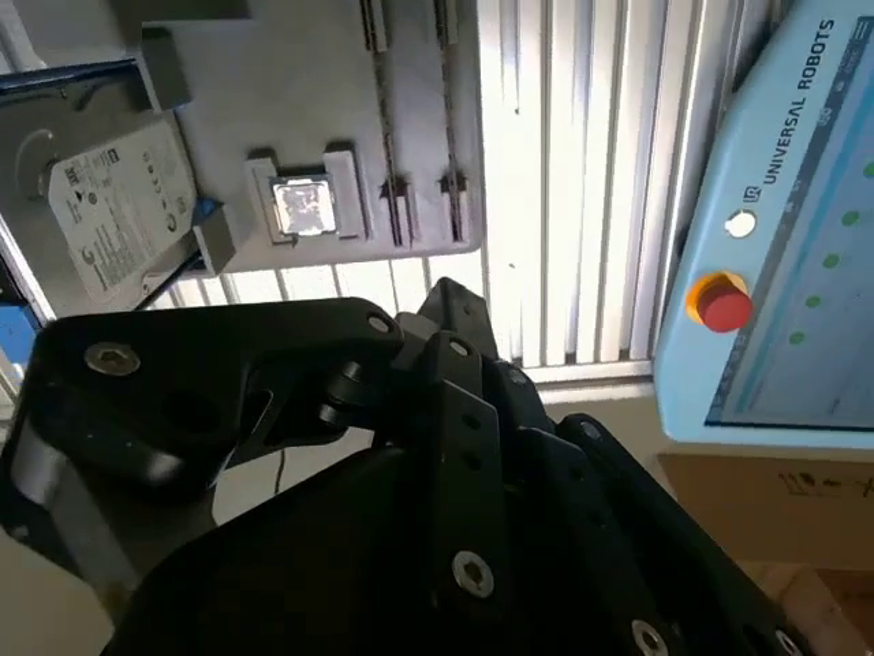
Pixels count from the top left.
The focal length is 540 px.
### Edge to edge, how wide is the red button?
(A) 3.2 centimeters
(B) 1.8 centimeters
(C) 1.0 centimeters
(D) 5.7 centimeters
A

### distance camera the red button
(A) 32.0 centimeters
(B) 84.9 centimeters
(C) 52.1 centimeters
A

